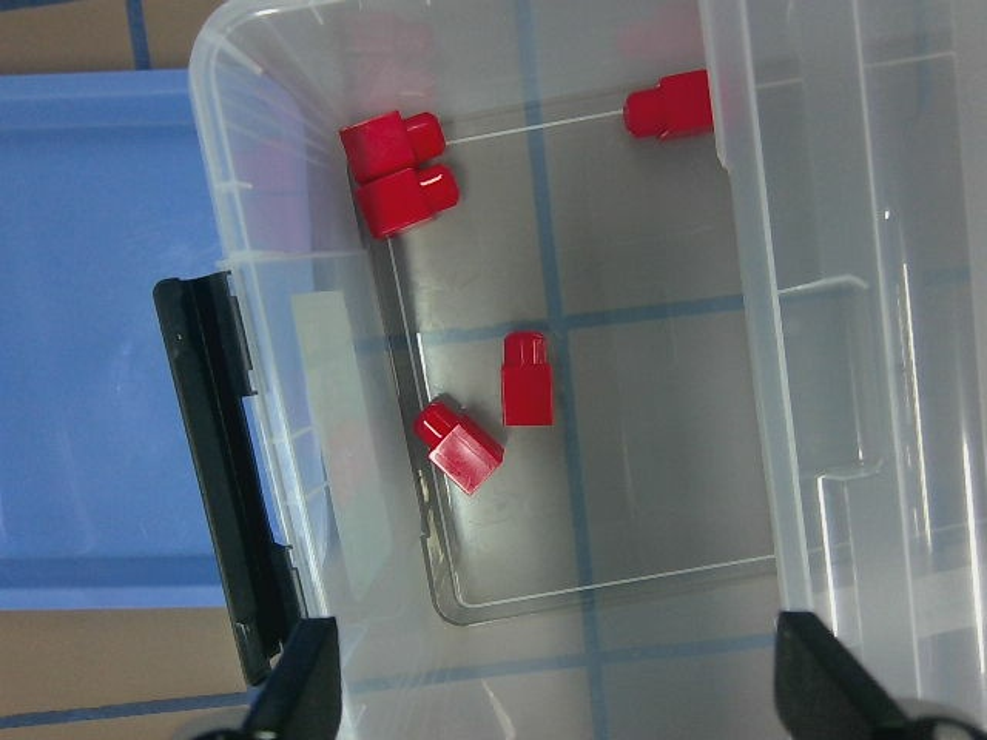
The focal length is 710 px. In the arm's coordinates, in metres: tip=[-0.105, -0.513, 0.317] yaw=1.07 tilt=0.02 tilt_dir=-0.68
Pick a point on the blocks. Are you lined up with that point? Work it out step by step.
Blocks: at (525, 378)
Going straight down, the gripper lands at: (520, 407)
Error right in the image ~ 0.003 m
Error up in the image ~ 0.019 m
Image right, in the arm's axes = (cos(yaw), sin(yaw)) = (cos(1.07), sin(1.07)) = (0.480, 0.877)
Image up, in the arm's axes = (-sin(yaw), cos(yaw)) = (-0.877, 0.480)
Move = error right * image right + error up * image up = 0.003 * (0.480, 0.877) + 0.019 * (-0.877, 0.480) = (-0.015, 0.012) m
New position = tip + move = (-0.105, -0.513) + (-0.015, 0.012) = (-0.120, -0.501) m
Length of the move = sqrt((-0.015)**2 + 0.012**2) = 0.019 m
Lined up (within 0.02 m)? 0.019 < 0.02, so yes
